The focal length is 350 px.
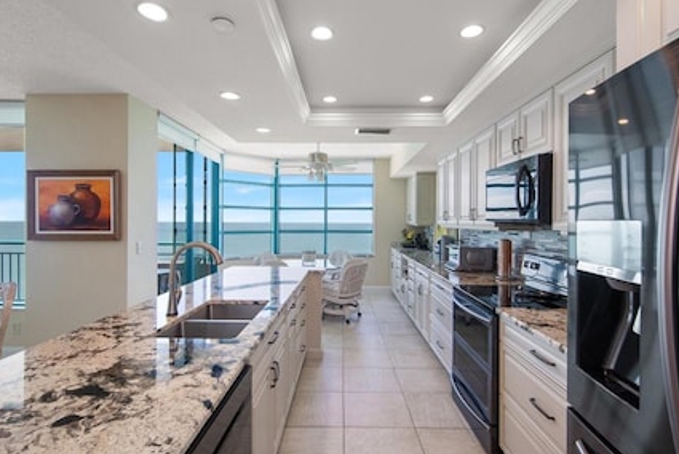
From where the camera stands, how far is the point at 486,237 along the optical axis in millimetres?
4035

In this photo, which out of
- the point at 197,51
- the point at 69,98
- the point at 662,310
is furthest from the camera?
the point at 69,98

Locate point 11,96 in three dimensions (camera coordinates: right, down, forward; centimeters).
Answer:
(-340, -136, 346)

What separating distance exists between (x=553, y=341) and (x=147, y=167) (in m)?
3.81

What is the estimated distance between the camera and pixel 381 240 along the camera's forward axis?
7.01 meters

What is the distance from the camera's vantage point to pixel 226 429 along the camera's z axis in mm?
1112

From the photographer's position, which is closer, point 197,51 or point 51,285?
point 197,51

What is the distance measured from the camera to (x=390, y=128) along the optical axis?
361 cm

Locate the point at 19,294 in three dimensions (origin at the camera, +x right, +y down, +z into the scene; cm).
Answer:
(-419, 87, 450)

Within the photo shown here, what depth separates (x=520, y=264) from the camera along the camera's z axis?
10.7 feet

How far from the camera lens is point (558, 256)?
272 centimetres

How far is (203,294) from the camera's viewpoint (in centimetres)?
232

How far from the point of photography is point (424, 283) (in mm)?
4144

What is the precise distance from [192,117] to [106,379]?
379 cm

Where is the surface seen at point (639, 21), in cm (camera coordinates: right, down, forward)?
(100, -69, 119)

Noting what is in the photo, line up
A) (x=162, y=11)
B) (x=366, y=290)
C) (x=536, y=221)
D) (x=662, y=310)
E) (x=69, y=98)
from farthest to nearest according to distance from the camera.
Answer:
(x=366, y=290) → (x=69, y=98) → (x=536, y=221) → (x=162, y=11) → (x=662, y=310)

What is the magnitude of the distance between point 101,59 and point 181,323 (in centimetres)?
218

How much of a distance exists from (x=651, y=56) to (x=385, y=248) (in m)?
6.19

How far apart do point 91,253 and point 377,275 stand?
4.86 metres

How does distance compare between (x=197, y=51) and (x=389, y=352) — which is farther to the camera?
(x=389, y=352)

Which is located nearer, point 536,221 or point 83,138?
point 536,221

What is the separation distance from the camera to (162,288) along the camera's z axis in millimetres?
4879

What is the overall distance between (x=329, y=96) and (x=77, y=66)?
2068 mm
